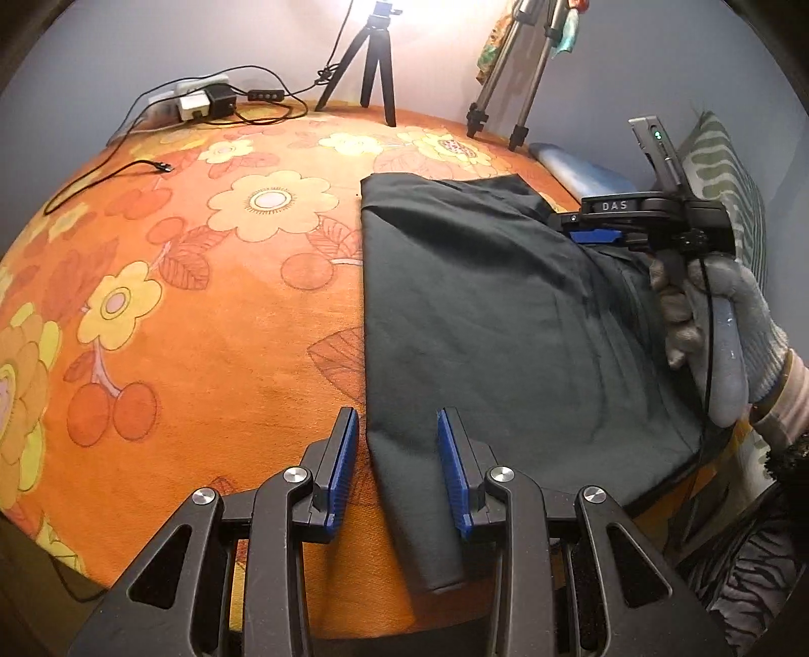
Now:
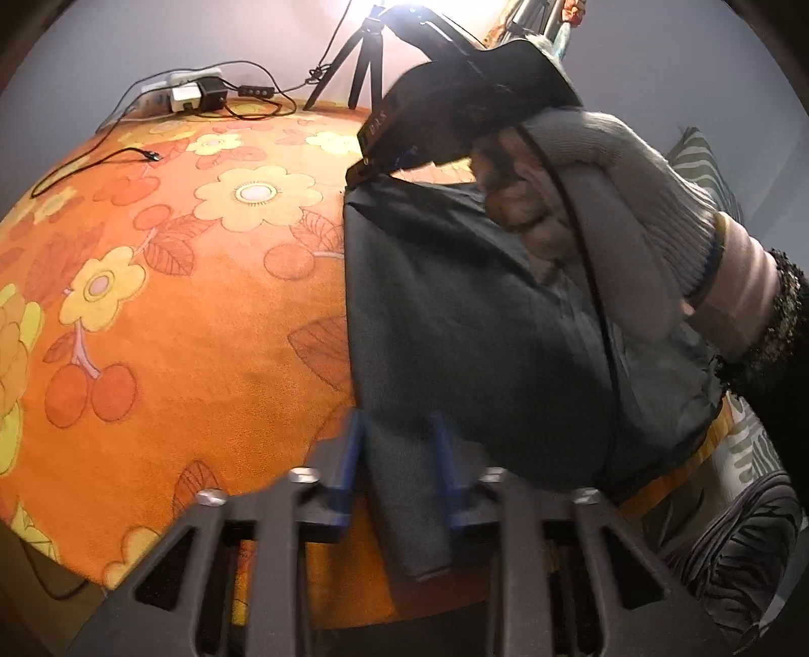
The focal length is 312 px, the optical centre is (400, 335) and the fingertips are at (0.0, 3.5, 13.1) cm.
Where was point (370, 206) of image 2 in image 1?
[388, 208]
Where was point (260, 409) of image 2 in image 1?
[280, 425]
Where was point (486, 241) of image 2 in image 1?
[511, 241]
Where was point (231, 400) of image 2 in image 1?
[250, 416]
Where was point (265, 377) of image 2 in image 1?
[284, 392]
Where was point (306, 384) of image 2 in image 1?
[326, 399]
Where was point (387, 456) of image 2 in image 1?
[404, 465]
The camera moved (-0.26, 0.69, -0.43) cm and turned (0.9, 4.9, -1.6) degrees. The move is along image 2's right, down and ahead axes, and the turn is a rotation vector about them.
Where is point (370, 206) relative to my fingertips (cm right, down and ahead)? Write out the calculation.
In image 1: (388, 208)
Lens distortion: small
Corrected for the turn = (388, 208) rotated by (-0.9, -4.9, 1.6) degrees = (365, 212)
Shift in y = 212 - 206 = 6 px, too small to triangulate
Depth: about 21.7 cm
Right of the camera: about -2.2 cm
Down from the camera: about -9.6 cm
Offset = (right, down, depth) - fingertips = (-2.2, -9.6, 21.7) - (0.0, 3.5, 13.1) = (-2.2, -13.1, 8.6) cm
Is that point where the fingertips would close? no
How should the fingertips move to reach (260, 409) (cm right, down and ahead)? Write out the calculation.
In image 1: (280, 425)
Lens distortion: small
Corrected for the turn = (280, 425) rotated by (-0.9, -4.9, 1.6) degrees = (245, 430)
Shift in y = 430 - 409 = 21 px
Pixels from centre = 430 - 335 = 95 px
Depth = (focal length * move down - pixels from centre * move ahead) / shift = (312 * 0.69 - 95 * (-0.43)) / 21 = (215.28 - (-40.85)) / 21 = 256.13 / 21 = 12.2 cm
Right of the camera: about -6.0 cm
Down from the camera: about 3.2 cm
Offset = (right, down, depth) - fingertips = (-6.0, 3.2, 12.2) - (0.0, 3.5, 13.1) = (-6.0, -0.3, -0.9) cm
Is that point where the fingertips would close? no
